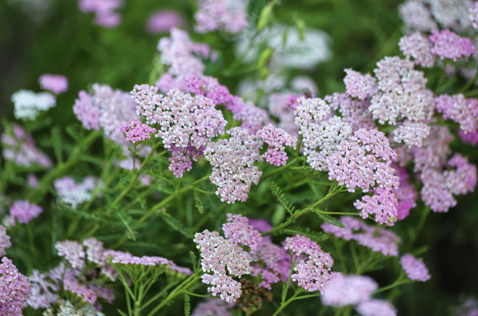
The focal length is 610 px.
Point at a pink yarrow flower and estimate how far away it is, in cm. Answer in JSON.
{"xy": [309, 263], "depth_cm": 43.3}
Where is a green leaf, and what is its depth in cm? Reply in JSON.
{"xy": [305, 233], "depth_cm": 44.5}
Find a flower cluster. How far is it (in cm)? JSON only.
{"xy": [228, 100], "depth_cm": 46.1}
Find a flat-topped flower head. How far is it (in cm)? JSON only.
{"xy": [365, 235], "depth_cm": 49.3}
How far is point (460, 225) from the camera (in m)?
0.619
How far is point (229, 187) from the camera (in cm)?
42.0
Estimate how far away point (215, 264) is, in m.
0.417
